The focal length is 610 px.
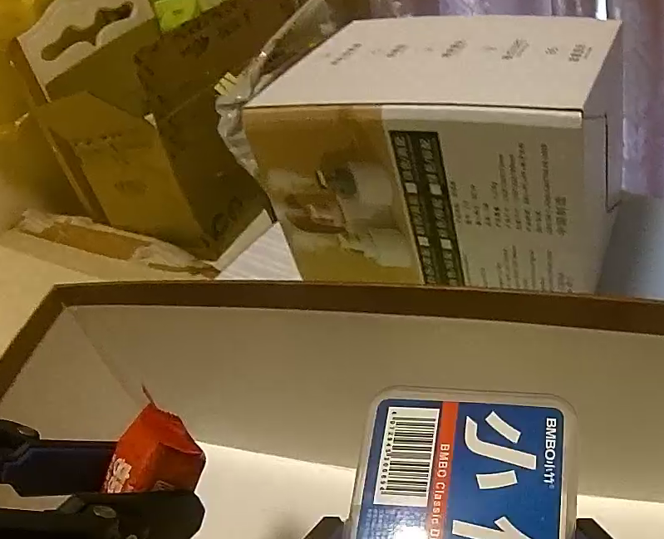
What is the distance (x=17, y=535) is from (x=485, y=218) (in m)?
0.25

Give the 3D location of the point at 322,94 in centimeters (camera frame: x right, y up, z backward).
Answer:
(-0.7, 9.2, -32.0)

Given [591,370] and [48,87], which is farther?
[48,87]

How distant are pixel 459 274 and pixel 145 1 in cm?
122.6

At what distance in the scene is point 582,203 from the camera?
0.27m

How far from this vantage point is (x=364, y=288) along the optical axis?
213 mm

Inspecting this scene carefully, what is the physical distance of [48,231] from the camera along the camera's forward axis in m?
1.35

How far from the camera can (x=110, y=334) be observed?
0.932 ft

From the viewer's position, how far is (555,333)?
0.618 feet

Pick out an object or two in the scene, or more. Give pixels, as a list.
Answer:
- packet [153, 459]

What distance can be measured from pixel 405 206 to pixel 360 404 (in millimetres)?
113

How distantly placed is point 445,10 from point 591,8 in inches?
13.34

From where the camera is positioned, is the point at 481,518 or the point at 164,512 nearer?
the point at 481,518

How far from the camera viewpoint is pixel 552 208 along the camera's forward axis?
276 millimetres

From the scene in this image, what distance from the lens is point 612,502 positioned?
0.24 meters

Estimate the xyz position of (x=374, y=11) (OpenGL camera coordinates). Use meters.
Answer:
(0.076, 0.626, -1.418)

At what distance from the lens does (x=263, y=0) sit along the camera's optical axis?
3.606 ft

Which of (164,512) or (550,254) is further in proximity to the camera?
(550,254)
